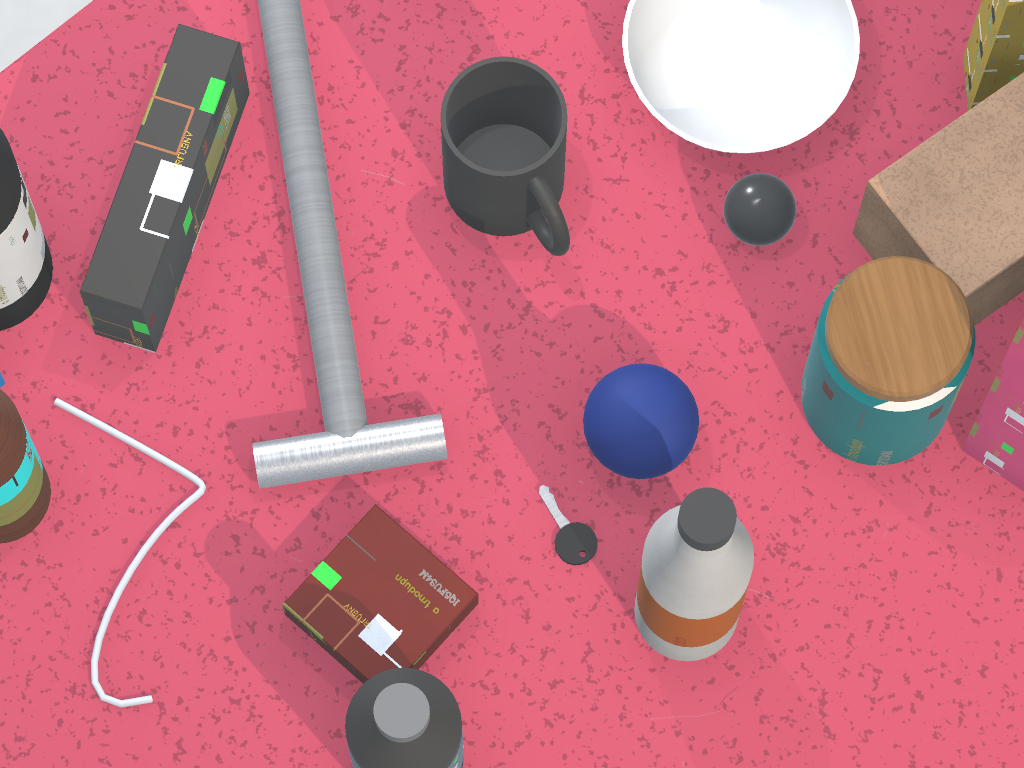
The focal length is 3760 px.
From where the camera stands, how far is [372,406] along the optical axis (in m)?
2.20

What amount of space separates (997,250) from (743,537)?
240 mm

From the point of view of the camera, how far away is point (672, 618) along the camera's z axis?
2.06 m

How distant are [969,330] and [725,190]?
0.757 ft

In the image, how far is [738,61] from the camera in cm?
225.1

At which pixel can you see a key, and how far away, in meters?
[570, 534], 2.172 meters

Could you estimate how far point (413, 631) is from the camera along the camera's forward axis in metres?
2.13

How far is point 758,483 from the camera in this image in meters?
2.19

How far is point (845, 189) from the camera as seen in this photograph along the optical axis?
2233 millimetres

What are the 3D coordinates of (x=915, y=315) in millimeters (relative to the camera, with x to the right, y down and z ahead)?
(221, -38, 2060)

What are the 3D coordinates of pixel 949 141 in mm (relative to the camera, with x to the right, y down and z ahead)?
(249, -138, 2137)

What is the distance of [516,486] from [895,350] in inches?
10.08

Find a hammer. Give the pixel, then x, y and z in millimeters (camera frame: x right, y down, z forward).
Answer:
[324,291], at (-109, -54, 2189)

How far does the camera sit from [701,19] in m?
2.26

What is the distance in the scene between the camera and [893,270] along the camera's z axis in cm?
206.7

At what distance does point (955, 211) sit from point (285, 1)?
16.61 inches
